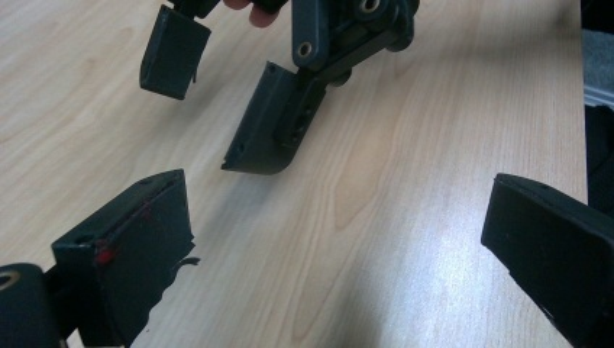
Depth reading at the spot at pixel 244,87? Tell me briefly.
Answer: 23 cm or so.
Which lies at a shorter distance from the camera: the spot at pixel 439,332 or the spot at pixel 246,54? Tell me briefly.
Answer: Looks like the spot at pixel 439,332.
How far away does the spot at pixel 548,284 sit from the point where this was shot? Tell me briefly.
Answer: Around 7 cm.
Which is nearer to the camera, would you say: the spot at pixel 84,70 or the spot at pixel 453,255? Tell me briefly.
Answer: The closer one is the spot at pixel 453,255.
